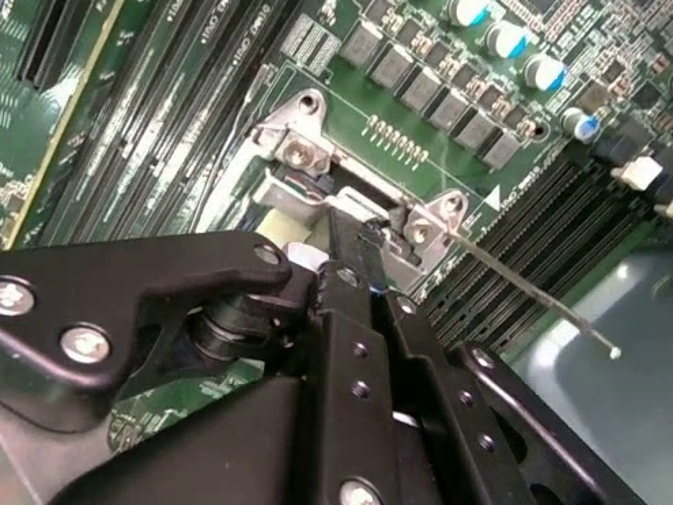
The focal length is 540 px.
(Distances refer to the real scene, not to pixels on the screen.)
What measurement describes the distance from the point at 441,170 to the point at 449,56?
0.033 m

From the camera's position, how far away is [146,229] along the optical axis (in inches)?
6.70

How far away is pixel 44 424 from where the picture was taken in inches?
2.47

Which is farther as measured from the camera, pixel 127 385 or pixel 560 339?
pixel 560 339

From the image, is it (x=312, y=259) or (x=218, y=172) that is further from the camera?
(x=218, y=172)

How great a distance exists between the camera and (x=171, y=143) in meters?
0.158

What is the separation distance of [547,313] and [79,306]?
16.9 centimetres

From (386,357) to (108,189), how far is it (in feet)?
0.363

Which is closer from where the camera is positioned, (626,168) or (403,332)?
(403,332)

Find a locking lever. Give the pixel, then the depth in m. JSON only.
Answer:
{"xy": [514, 277], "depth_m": 0.186}

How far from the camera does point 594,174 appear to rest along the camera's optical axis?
0.517ft

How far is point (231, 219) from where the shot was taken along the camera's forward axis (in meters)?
0.170

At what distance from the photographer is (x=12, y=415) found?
63 millimetres

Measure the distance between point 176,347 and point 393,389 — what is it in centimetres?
4.4

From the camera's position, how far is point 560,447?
4.01 inches

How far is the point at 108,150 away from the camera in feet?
0.514

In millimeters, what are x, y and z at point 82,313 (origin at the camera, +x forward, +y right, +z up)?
(70, -34, -8)

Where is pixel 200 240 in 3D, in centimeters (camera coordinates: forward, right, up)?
(10.4, -2.7, 0.2)
